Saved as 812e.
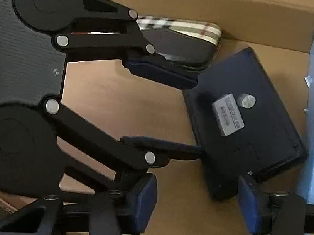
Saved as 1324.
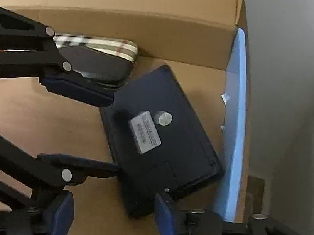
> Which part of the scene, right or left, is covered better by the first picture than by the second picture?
left
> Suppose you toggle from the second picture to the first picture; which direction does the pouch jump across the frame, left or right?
right
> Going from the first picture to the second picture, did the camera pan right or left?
right
